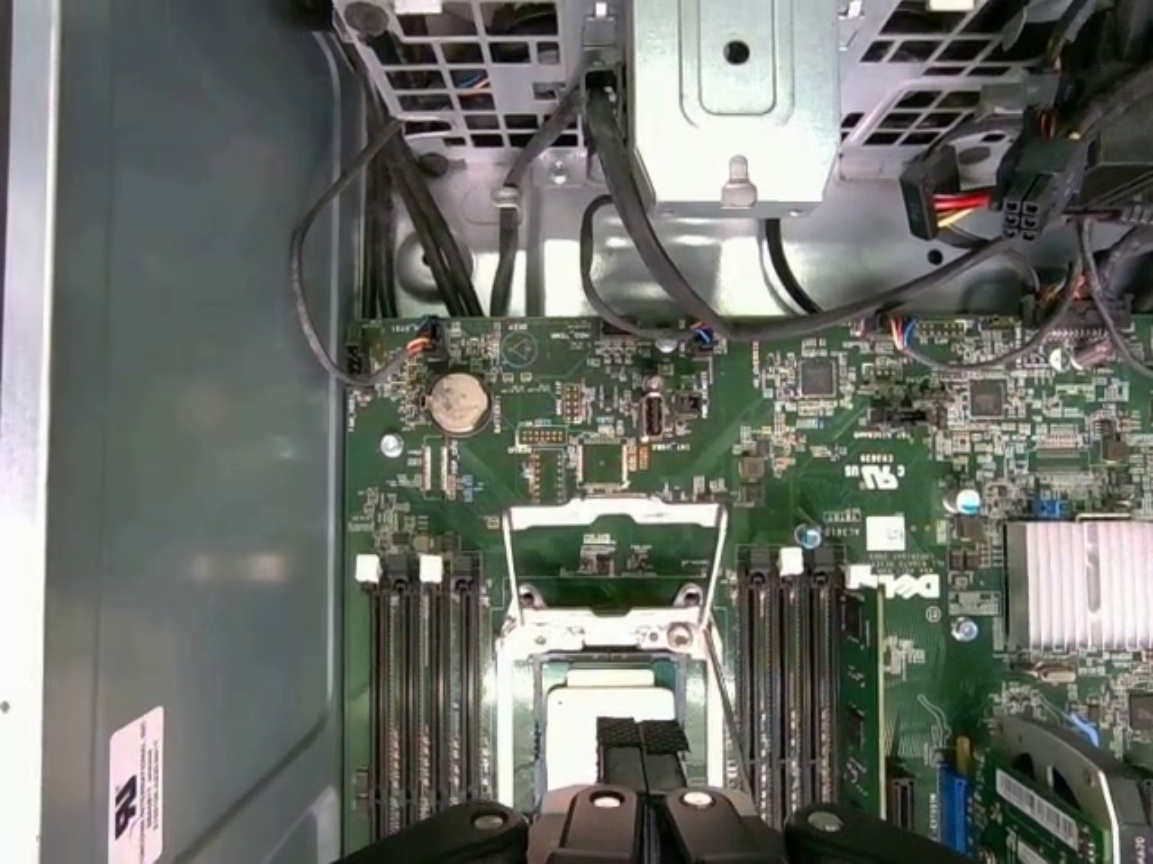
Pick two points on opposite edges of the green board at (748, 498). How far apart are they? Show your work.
Actual size ≈ 14.4 cm
Edges: (748, 346), (748, 773)
Apparent size = 773 - 346 = 427 px
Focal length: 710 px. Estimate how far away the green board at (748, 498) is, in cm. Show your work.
Distance = focal length * actual size / apparent size = 710 * 14.4 / 427 = 23.9 cm
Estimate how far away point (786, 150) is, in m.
0.165
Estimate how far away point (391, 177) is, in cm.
26.0
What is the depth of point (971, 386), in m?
0.244
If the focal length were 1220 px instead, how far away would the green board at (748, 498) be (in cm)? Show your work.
Distance = focal length * actual size / apparent size = 1220 * 14.4 / 427 = 41.1 cm
